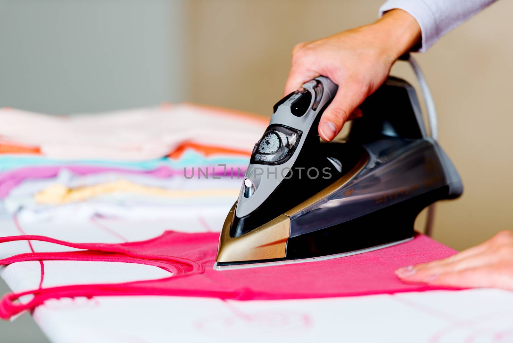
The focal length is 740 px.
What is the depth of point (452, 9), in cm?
93.9
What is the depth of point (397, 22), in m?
0.930
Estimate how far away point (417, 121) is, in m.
0.931
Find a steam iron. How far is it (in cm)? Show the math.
Pixel: (335, 181)
Endpoints: (220, 239), (427, 136)
Size in the image = √((427 - 220)² + (239 - 136)²) = 231 px
True size ≈ 25.5 cm
Distance from the camera = focal length × true size / size in the image = 740 × 25.5 / 231 = 81.7 cm
